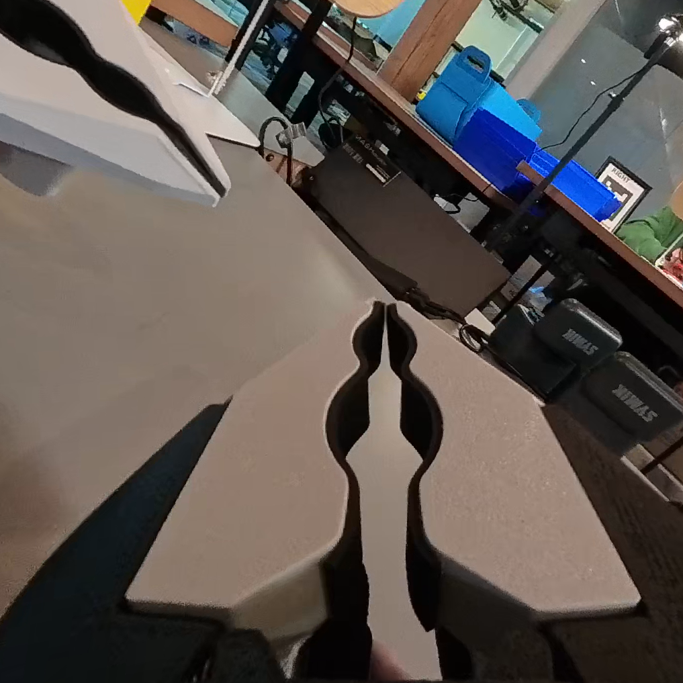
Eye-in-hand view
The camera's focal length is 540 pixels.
Camera distance of the point at (273, 519)? No need to be exact. Say it as you would aloud.
Answer: Eight centimetres
Let me check the distance from the point at (28, 463) to the point at (273, 519). No need to be exact. Say it as you would aloud.
Answer: Twelve centimetres
From where this photo was taken, how far away is the point at (391, 432)? No need to be exact. Say it as you would aloud.
Answer: Twenty-nine centimetres
